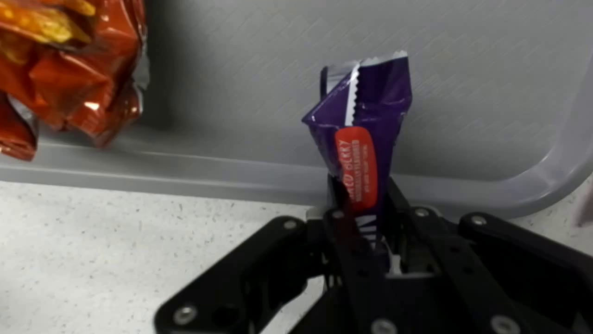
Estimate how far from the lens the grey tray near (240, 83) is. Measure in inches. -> Approx. 7.9 in.
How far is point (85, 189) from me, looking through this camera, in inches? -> Approx. 9.0 in.
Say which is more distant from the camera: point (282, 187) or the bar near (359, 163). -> Point (282, 187).
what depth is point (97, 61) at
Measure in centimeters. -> Approx. 13.9 cm.
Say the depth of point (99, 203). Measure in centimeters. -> Approx. 23.2 cm.
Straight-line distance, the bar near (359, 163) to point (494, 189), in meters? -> Approx. 0.136 m.
